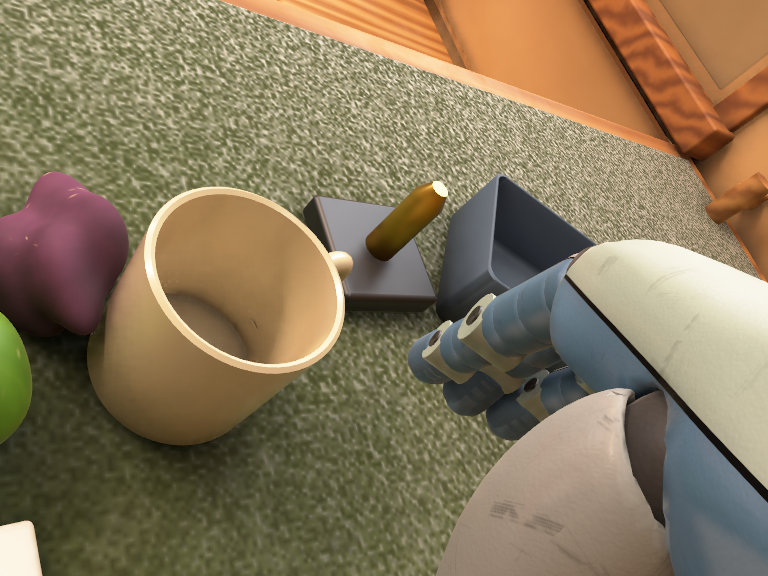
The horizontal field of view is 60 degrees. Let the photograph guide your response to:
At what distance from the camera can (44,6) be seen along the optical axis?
0.407m

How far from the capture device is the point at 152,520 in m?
0.289

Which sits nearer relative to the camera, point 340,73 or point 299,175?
point 299,175

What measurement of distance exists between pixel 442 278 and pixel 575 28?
3.130 ft

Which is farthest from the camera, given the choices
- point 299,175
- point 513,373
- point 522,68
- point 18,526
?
point 522,68

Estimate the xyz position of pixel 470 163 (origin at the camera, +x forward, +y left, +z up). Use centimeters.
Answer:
(61.7, -8.1, 11.6)

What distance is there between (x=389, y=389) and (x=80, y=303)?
19.7 cm

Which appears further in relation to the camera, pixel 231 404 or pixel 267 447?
pixel 267 447

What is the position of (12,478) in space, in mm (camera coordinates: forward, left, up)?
(266, 150, -77)

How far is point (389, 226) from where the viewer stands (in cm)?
41.9

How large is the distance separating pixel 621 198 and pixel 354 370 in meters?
0.513

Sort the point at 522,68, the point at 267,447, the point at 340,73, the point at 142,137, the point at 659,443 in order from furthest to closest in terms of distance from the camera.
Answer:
1. the point at 522,68
2. the point at 340,73
3. the point at 142,137
4. the point at 267,447
5. the point at 659,443

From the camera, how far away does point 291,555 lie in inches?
12.53

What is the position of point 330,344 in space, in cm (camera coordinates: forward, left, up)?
(27.9, 2.3, -2.4)

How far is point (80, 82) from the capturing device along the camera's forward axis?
1.287ft

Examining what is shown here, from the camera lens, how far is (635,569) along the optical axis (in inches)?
2.73

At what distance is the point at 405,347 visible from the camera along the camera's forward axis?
439 mm

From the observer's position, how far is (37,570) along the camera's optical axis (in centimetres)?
24.1

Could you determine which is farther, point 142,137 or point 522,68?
point 522,68

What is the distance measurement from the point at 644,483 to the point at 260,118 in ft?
1.448

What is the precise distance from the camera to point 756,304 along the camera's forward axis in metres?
0.076

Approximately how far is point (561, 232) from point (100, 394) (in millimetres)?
379

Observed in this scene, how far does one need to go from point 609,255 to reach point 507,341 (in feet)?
0.129
